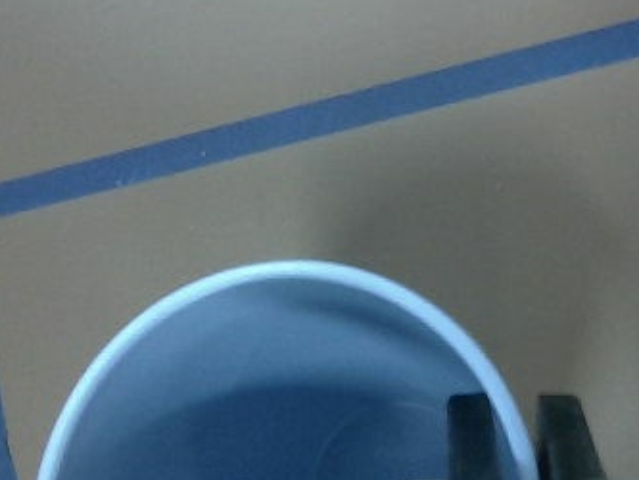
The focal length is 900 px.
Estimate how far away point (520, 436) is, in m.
0.14
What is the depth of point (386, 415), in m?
0.23
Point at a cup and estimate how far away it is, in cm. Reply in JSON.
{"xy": [279, 390], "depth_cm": 19.9}
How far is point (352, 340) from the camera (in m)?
0.19
